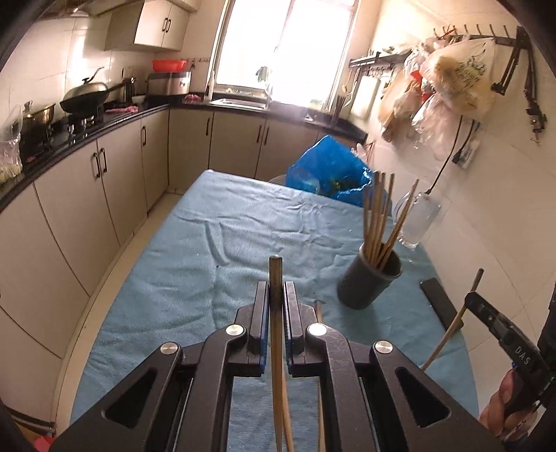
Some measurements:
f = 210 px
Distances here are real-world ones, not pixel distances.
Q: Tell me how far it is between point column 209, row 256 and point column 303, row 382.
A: 25.3 centimeters
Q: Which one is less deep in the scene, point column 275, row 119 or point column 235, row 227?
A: point column 235, row 227
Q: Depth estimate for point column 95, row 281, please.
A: 82.0 centimeters
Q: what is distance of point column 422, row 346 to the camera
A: 29.3 centimeters
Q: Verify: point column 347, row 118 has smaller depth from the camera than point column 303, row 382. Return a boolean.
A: false
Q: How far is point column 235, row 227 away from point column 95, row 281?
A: 100.7 centimeters
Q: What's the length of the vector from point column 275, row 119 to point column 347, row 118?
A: 78.1 centimeters
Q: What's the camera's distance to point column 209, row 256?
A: 35.6 centimeters
